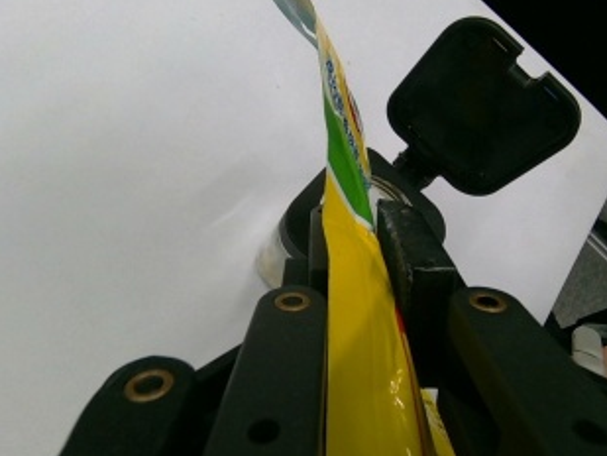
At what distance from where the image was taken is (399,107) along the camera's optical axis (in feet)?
0.704

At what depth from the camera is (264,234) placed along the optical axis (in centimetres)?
28.4

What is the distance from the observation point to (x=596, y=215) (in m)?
0.378

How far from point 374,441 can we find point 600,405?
0.033 m

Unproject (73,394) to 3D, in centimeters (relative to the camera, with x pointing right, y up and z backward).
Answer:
(-12.0, -8.7, -22.7)

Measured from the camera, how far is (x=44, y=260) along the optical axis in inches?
9.54

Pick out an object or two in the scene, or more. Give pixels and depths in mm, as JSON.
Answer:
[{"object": "thin yellow bag", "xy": [360, 327], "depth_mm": 80}]

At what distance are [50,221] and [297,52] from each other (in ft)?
0.706

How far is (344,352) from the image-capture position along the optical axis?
0.075m

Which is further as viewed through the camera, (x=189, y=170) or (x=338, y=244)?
(x=189, y=170)

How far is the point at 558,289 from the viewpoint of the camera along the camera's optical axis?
341mm

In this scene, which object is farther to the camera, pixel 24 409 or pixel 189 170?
pixel 189 170

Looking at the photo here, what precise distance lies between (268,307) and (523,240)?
12.96 inches

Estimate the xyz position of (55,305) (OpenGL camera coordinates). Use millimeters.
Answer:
(-135, -42, -237)

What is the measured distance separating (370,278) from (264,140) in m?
0.231

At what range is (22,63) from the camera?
274 millimetres

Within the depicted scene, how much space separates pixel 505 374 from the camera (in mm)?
57
